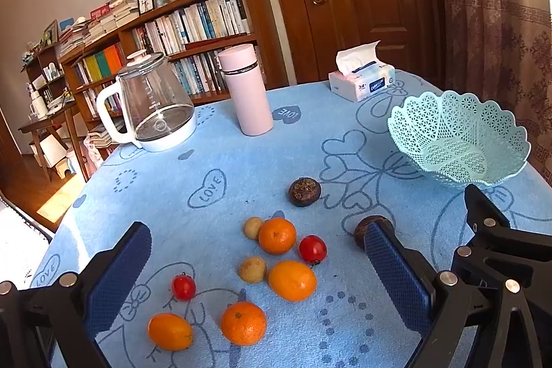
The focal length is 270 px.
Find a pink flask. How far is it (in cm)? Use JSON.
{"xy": [246, 95], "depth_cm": 46.0}
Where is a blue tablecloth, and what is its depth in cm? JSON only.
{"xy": [182, 181], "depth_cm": 41.9}
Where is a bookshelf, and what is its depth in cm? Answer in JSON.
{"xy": [173, 35], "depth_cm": 126.8}
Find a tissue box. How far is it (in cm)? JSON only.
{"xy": [362, 78], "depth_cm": 49.4}
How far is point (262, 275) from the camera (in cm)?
23.8
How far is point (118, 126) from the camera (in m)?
1.914
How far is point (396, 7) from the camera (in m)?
0.990
